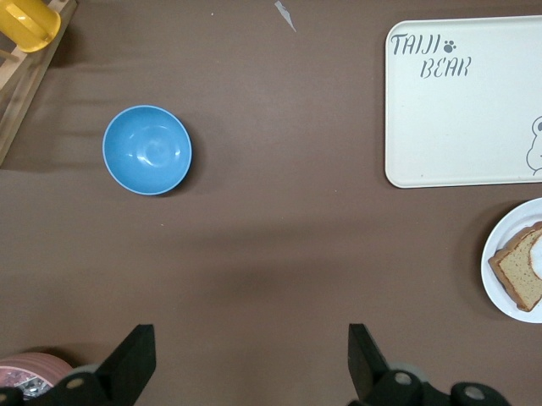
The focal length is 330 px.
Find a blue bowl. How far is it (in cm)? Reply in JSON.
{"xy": [147, 147], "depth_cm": 53.1}
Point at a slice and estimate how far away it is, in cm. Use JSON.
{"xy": [511, 264], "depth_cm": 54.1}
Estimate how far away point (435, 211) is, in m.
0.563
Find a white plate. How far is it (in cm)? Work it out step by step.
Position in the image: (463, 78)
Edge pixels: (463, 19), (463, 184)
Size in the image = 184 - 19 = 165 px
True size ≈ 26.7 cm
Distance = focal length · true size / size in the image = 330 · 26.7 / 165 = 53.4 cm
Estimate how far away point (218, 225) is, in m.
0.560
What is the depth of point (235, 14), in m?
0.517
